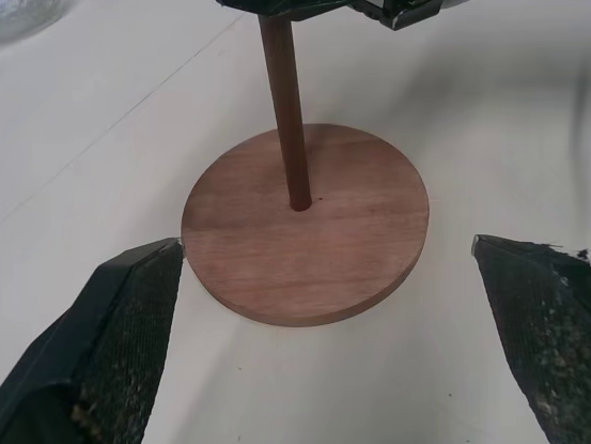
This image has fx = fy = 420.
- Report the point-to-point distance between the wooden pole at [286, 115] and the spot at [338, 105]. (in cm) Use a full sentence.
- The direct distance between the wooden pole at [286, 115] and the spot at [338, 105] works out to 12.6cm.
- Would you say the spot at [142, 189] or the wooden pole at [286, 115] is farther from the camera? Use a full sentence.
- Comparing the spot at [142, 189] with the wooden pole at [286, 115], the object at greater depth is the spot at [142, 189].
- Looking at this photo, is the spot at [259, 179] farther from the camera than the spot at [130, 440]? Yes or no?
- Yes.
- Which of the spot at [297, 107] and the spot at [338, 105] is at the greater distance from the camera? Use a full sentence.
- Between the spot at [297, 107] and the spot at [338, 105], the object deeper in the scene is the spot at [338, 105].
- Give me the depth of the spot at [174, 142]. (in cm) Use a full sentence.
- The spot at [174, 142] sits 30.4cm from the camera.
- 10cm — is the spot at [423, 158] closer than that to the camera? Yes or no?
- No.
